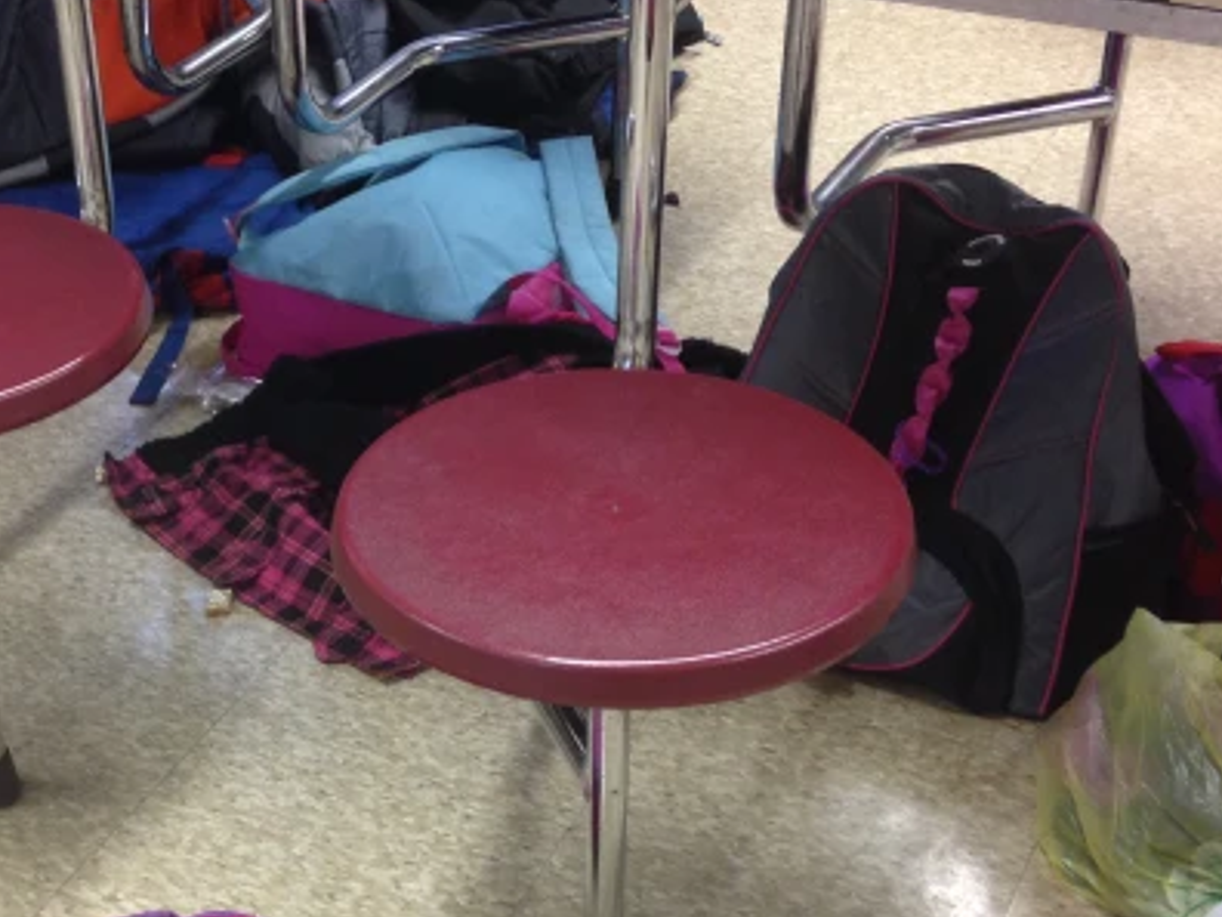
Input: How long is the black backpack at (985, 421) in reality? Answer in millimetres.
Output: 427 millimetres
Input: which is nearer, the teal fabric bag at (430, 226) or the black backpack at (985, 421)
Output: the black backpack
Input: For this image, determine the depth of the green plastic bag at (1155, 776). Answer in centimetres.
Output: 220.9 centimetres
